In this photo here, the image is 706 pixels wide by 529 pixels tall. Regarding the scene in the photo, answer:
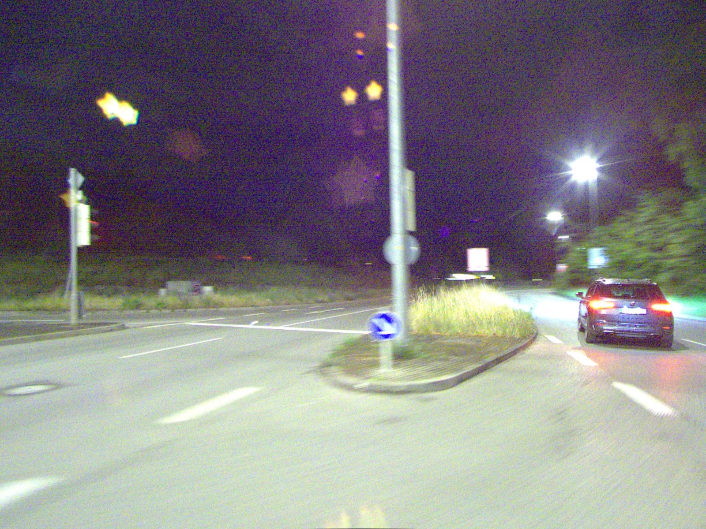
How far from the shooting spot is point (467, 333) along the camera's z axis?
10338mm

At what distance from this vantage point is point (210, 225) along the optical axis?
34785 mm

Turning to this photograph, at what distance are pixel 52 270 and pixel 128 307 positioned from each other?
9480 millimetres

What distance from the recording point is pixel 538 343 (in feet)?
32.0

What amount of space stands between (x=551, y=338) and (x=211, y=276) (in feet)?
80.0

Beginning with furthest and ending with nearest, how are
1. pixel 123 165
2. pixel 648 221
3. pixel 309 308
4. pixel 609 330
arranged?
pixel 123 165 → pixel 648 221 → pixel 309 308 → pixel 609 330

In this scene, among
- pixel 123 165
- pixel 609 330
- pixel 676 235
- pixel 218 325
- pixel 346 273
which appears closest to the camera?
pixel 609 330

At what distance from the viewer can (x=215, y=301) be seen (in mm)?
21229

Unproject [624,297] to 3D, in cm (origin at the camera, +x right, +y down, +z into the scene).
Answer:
(604, 71, 948)

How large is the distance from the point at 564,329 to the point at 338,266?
3471 centimetres

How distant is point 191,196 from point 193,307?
66.1m

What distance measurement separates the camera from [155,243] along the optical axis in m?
32.0

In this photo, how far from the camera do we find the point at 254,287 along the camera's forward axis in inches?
1033

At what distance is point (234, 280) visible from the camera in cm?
3051

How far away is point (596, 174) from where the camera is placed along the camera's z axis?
51652mm

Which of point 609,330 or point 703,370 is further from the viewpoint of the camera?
point 609,330

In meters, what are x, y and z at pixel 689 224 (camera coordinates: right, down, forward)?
(17.11, -1.95, 21.56)

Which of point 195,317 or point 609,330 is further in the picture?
point 195,317

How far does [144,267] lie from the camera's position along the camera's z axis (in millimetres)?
28102

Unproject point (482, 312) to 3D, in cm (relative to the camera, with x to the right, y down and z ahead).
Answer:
(353, 127, 1175)

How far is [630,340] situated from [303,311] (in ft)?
39.8

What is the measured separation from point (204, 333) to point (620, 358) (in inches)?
365
